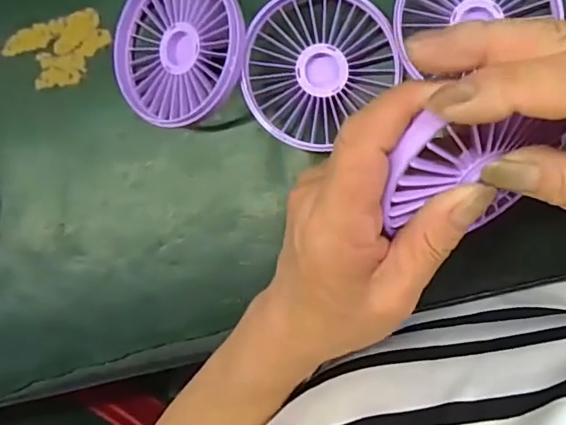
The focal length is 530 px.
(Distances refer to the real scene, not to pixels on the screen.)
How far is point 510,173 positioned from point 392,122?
1.92 inches

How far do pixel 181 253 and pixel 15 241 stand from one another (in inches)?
4.48

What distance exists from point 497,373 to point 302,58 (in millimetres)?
198

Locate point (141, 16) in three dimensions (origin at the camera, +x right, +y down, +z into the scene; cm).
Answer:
(-7.9, -11.6, 34.8)

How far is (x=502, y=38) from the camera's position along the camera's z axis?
6.40 inches

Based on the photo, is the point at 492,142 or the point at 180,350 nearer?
the point at 492,142

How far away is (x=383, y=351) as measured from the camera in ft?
0.857

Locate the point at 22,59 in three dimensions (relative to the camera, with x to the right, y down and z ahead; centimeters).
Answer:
(-15.7, -9.5, 38.2)

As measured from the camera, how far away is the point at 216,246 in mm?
355

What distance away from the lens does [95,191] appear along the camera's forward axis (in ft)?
1.221

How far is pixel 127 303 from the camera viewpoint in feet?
1.206

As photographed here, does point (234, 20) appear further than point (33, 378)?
No

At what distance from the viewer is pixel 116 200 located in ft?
1.206

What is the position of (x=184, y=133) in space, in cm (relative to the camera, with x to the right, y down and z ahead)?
(-5.6, -4.8, 35.0)

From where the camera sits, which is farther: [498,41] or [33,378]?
[33,378]

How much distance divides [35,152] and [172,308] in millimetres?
131

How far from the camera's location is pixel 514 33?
0.532ft

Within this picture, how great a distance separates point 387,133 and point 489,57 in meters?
0.041

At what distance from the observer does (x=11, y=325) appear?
0.394 m

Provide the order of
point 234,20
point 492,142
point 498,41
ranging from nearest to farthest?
point 498,41 → point 492,142 → point 234,20

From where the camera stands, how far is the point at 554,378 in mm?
206

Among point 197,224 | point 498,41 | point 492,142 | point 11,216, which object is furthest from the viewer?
point 11,216

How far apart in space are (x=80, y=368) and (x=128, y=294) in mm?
59
